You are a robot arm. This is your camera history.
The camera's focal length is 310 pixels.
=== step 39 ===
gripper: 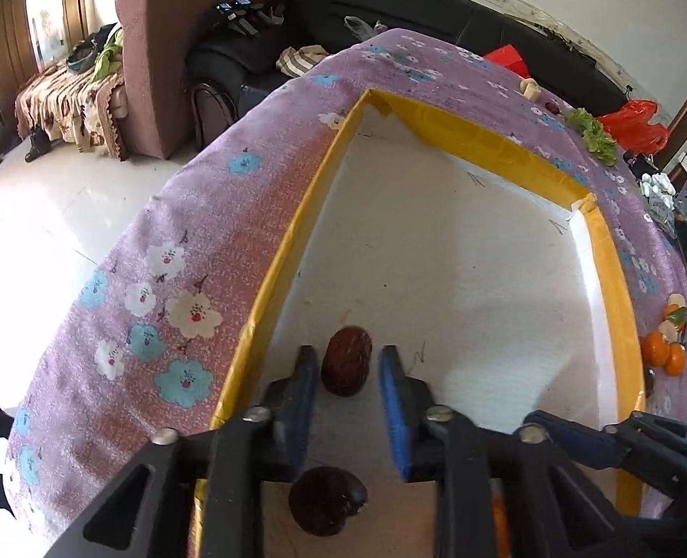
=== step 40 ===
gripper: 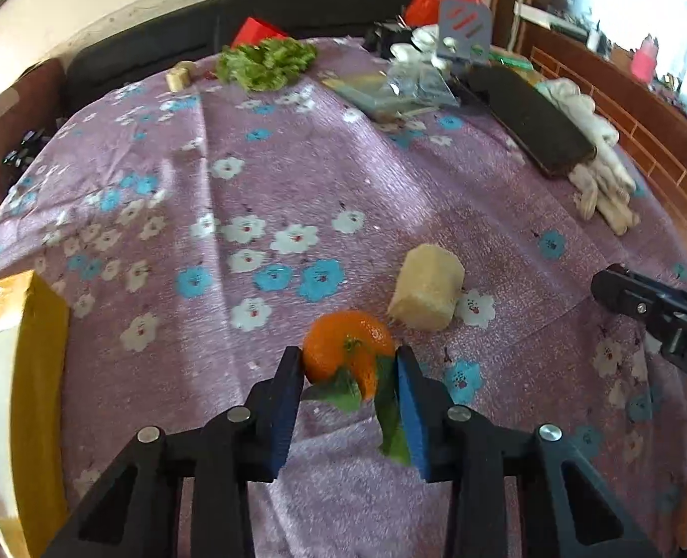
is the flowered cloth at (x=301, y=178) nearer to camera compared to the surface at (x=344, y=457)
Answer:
No
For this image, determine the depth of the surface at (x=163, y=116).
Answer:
11.3 inches
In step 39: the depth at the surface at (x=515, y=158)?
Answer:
8.7 inches
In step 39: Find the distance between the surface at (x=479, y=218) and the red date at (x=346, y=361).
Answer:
6.0 inches
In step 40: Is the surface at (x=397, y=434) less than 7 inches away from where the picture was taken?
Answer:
Yes
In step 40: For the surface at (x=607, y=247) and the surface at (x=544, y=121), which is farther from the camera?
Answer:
The surface at (x=544, y=121)
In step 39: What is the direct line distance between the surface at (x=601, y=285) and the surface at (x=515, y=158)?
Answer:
5.1 inches
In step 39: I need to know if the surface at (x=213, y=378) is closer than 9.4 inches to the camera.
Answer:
Yes
